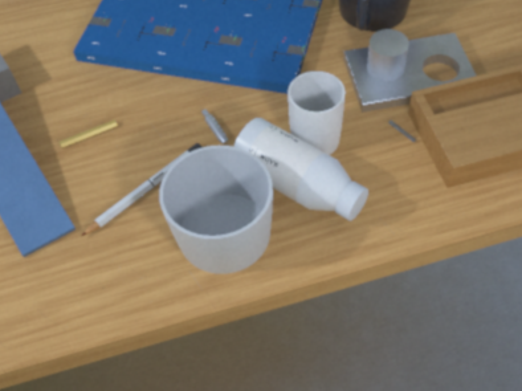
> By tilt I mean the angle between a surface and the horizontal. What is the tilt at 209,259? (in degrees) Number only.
85
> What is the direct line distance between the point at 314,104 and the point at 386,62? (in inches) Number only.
3.1
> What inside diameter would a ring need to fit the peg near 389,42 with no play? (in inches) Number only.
1.4
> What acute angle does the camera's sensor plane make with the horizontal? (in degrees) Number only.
35
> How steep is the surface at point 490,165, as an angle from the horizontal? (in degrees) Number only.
89
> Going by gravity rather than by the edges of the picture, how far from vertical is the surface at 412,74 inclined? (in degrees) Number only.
89
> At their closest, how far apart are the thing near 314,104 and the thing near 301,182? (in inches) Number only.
0.2
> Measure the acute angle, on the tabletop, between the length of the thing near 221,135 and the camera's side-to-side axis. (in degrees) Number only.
61
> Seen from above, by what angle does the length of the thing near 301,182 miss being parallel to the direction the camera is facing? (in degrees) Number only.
48
